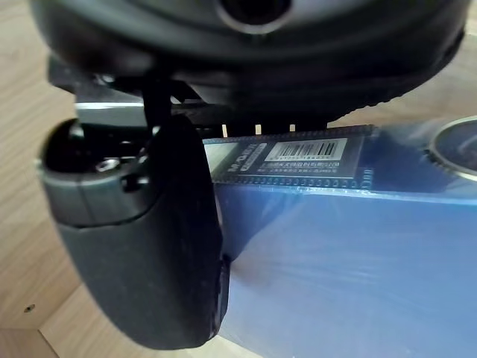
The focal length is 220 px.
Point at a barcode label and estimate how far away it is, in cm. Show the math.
Position in the image: (323, 149)
Opposite edges: (271, 150), (343, 149)
Apparent size = √((343 − 271)² + (150 − 149)²) = 72 px
Real size ≈ 2.6 cm
Distance from the camera = focal length × real size ÷ apparent size = 220 × 2.6 ÷ 72 = 7.9 cm
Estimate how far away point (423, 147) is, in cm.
6.4
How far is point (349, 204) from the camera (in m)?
0.06
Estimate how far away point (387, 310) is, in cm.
8.2
